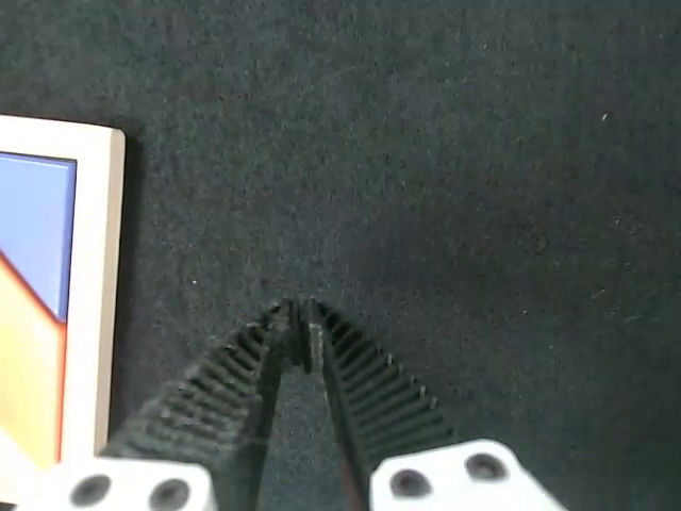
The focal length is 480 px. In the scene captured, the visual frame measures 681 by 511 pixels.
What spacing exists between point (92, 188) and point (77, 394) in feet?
0.215

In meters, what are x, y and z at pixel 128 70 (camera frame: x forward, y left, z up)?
(0.146, 0.062, 0.053)

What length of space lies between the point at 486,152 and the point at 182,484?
0.119 meters

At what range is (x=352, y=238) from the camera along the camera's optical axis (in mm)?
150

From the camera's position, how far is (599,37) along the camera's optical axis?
14.2 centimetres

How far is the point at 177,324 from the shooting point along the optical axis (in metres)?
0.155

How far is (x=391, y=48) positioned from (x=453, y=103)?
0.082ft

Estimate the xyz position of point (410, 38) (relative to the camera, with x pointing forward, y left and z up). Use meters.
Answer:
(0.143, -0.022, 0.062)

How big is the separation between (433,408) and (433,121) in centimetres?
8.8

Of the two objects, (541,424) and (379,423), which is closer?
(379,423)

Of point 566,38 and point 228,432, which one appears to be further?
point 566,38

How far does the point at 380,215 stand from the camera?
14.9cm

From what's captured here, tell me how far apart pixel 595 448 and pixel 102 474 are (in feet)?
0.483

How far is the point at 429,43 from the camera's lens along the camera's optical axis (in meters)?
0.143

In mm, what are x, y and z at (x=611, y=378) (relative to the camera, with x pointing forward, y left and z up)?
(153, -87, -41)

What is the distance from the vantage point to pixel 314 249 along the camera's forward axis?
0.495 ft

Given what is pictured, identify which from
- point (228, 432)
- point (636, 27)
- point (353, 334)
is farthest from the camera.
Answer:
point (636, 27)

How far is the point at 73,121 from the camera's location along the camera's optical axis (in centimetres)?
14.8

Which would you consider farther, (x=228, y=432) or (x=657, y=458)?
(x=657, y=458)

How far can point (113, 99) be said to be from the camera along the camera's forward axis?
0.482 feet

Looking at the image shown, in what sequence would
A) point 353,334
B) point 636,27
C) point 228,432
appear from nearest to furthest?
point 228,432 → point 353,334 → point 636,27

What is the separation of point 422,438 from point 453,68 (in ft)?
0.350

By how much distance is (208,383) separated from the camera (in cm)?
9.6
